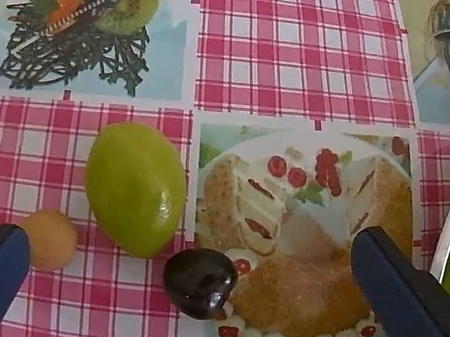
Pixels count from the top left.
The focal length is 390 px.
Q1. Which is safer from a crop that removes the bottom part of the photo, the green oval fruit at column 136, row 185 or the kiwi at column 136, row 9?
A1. the kiwi

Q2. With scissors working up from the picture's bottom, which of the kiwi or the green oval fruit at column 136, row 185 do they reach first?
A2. the green oval fruit

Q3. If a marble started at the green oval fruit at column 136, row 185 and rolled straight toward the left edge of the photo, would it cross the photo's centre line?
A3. no

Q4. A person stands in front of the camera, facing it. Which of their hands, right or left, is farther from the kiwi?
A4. left

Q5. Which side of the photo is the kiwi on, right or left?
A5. left

